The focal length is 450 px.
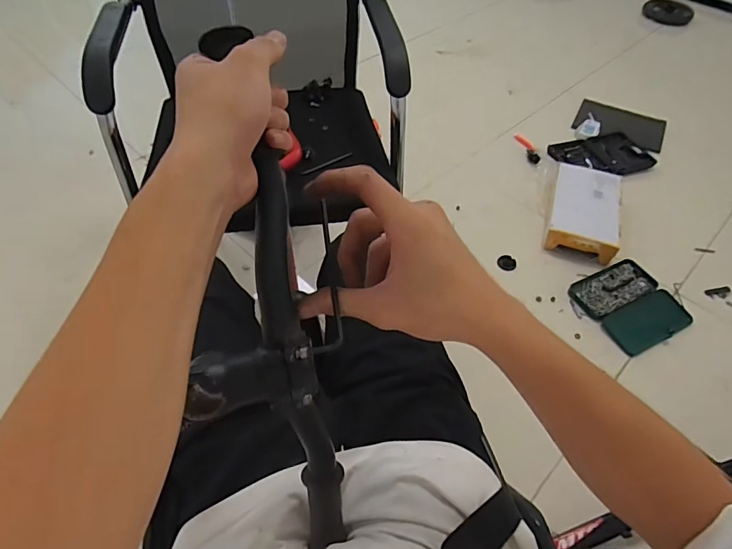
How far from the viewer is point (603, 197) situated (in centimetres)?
138.9

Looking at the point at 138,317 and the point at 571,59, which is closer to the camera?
the point at 138,317

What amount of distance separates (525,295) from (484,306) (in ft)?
3.52

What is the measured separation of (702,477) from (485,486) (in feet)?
0.58

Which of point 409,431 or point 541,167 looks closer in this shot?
point 409,431

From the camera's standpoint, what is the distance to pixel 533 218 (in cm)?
146.7

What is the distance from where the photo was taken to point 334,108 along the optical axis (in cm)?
102.8

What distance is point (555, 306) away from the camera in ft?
4.11

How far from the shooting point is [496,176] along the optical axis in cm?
157.4

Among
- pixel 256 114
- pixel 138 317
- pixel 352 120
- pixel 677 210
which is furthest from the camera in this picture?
pixel 677 210

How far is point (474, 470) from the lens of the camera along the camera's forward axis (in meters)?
0.43

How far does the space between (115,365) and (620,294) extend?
1348 millimetres

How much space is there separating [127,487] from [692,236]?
5.648 ft

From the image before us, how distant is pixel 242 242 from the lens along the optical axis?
1.37 meters

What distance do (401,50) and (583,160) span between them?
114.5 cm

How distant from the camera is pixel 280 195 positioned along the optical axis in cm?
29.7

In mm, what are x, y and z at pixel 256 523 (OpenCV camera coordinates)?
(-90, 205, 370)

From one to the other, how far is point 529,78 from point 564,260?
1.07 m

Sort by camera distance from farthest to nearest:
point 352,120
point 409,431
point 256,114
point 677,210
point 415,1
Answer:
point 415,1 → point 677,210 → point 352,120 → point 409,431 → point 256,114

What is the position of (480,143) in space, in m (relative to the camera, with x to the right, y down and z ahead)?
(0.426, -0.489, 1.672)

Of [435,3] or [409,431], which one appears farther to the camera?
[435,3]

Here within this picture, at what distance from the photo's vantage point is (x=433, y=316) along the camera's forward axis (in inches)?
10.77

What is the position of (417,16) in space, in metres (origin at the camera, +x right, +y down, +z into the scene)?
(0.270, -1.356, 2.358)
